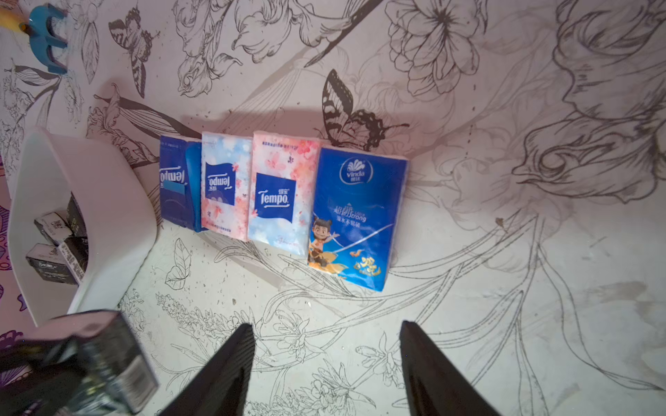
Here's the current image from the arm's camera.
From the camera, how far is the spot at pixel (209, 274)?
(a) 35.1 cm
(b) 24.5 cm
(c) 17.1 cm
(d) 12.0 cm
Answer:
(b)
Estimate how far the spot at pixel (522, 198) lies from the spot at pixel (423, 161) in the physical scene.
(a) 1.3 cm
(b) 11.0 cm
(c) 2.6 cm
(d) 5.4 cm
Answer:
(d)
between the spot at pixel (423, 161) and the spot at pixel (254, 74) which is further from camera
(a) the spot at pixel (423, 161)
(b) the spot at pixel (254, 74)
Answer:
(b)
How much distance separates the camera from the spot at pixel (522, 198)?
(a) 6.6 cm
(b) 12.6 cm
(c) 3.5 cm
Answer:
(b)
distance from camera to the spot at pixel (64, 358)?
(a) 19.5 cm
(b) 11.9 cm
Answer:
(b)
What's the camera's distance to the spot at pixel (233, 85)?
(a) 5.1 cm
(b) 8.1 cm
(c) 20.1 cm
(d) 12.8 cm
Answer:
(c)
Quick one: depth of the spot at pixel (354, 196)?
(a) 13.7 cm
(b) 22.7 cm
Answer:
(a)
Based on this photo, what's the distance between the spot at pixel (354, 196) and the spot at pixel (254, 74)?
(a) 13.3 cm
(b) 6.8 cm
(c) 26.0 cm
(d) 3.5 cm
Answer:
(a)
